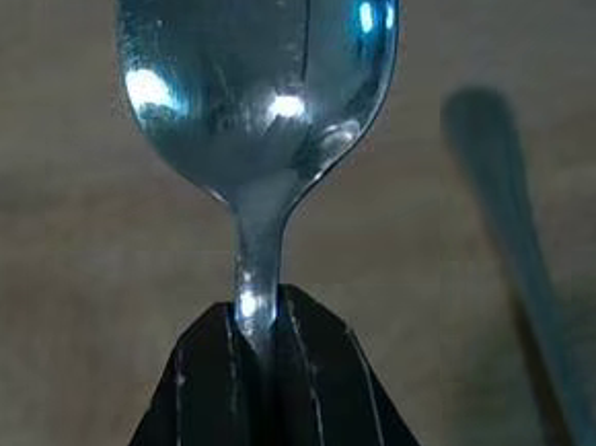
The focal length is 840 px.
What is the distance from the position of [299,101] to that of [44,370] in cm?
12.2

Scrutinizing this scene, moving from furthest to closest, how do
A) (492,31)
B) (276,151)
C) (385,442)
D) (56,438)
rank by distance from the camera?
(492,31)
(56,438)
(276,151)
(385,442)

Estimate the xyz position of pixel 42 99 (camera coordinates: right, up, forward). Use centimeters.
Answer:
(-8.0, 3.9, 26.2)

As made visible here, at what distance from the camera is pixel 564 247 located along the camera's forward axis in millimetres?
220

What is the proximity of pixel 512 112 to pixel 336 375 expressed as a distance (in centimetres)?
17.4

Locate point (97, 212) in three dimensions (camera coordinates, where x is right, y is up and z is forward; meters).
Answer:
(-0.055, 0.003, 0.232)

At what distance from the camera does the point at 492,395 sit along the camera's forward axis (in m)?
0.197

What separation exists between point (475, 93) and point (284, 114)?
0.483 feet

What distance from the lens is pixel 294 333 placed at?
0.097 meters

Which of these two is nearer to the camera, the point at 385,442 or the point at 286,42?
the point at 385,442

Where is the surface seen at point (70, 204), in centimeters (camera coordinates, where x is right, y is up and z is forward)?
(-6.3, 0.5, 23.4)

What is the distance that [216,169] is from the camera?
0.379ft

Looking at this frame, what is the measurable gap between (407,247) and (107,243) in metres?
0.078

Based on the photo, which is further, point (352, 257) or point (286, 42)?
point (352, 257)

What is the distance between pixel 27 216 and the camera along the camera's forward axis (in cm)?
23.3

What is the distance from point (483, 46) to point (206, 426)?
20.6 cm

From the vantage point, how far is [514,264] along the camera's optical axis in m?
0.216

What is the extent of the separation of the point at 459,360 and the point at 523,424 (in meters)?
0.019

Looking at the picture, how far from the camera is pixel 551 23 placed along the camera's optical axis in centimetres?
26.7

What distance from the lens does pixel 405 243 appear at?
0.729ft

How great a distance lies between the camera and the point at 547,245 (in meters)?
0.220

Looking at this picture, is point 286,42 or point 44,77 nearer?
point 286,42

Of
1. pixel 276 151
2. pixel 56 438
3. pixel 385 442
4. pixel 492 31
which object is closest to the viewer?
pixel 385 442
